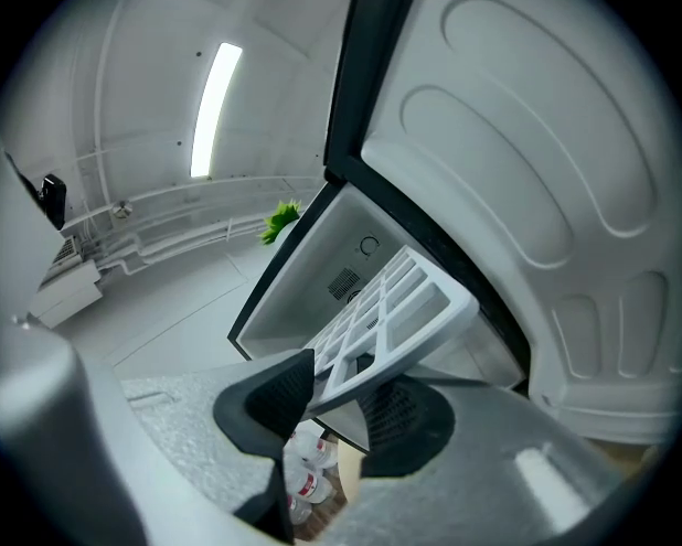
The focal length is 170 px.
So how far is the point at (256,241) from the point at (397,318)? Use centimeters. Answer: Looks like 307.9 cm.
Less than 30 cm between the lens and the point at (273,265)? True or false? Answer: true
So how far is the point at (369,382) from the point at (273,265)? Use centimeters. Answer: It's about 20.3 cm.
